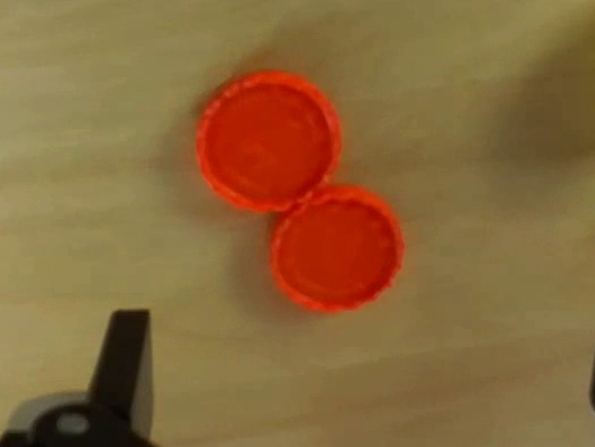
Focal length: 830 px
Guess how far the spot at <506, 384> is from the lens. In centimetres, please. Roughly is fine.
23

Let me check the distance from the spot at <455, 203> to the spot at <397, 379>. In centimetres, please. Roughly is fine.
5

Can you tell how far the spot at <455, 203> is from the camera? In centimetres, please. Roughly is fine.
20

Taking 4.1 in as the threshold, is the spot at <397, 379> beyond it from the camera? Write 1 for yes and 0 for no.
1

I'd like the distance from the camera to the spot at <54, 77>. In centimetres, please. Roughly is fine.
18

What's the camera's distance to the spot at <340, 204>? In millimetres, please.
191

